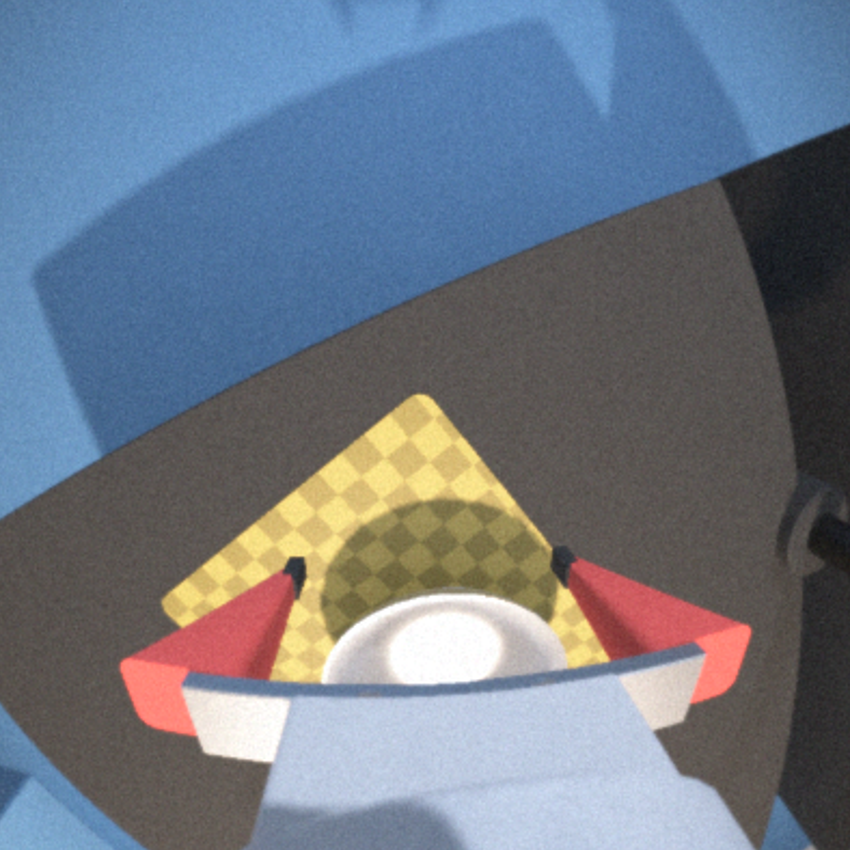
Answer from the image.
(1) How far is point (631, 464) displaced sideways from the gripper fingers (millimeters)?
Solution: 158 millimeters right.
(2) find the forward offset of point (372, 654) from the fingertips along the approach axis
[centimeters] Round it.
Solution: About 15 centimeters.
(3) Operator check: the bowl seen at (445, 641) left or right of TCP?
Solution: Right.
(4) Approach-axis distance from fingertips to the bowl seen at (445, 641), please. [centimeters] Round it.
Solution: About 15 centimeters.
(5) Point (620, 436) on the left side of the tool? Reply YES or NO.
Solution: NO.
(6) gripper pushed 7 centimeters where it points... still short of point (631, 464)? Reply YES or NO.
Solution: YES.
